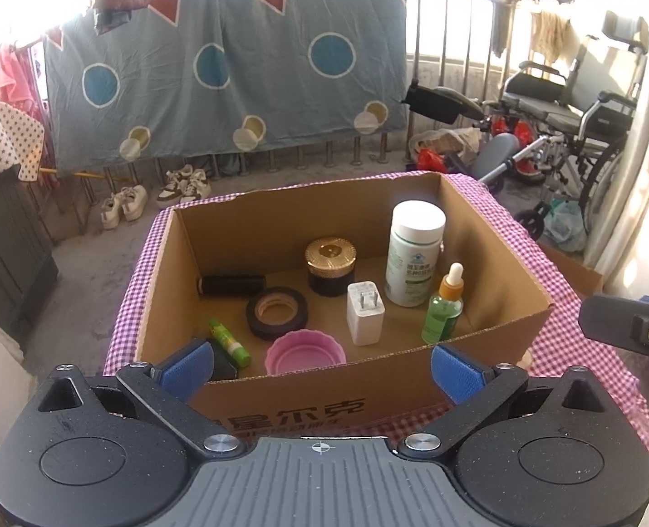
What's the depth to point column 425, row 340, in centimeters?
It's roughly 31.9 centimeters from the lens.

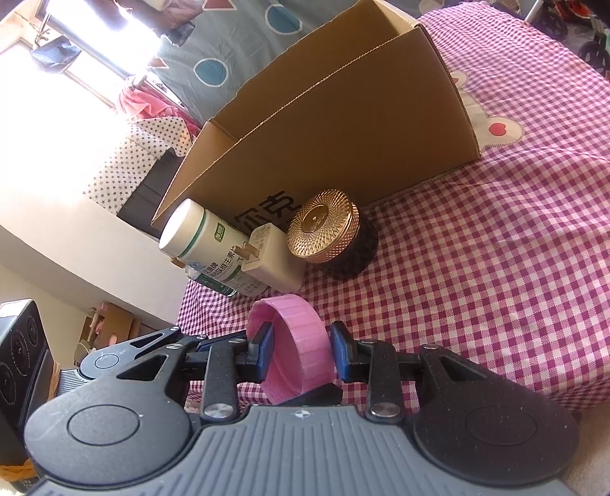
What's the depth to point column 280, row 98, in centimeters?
It's roughly 34.0 centimeters from the lens.

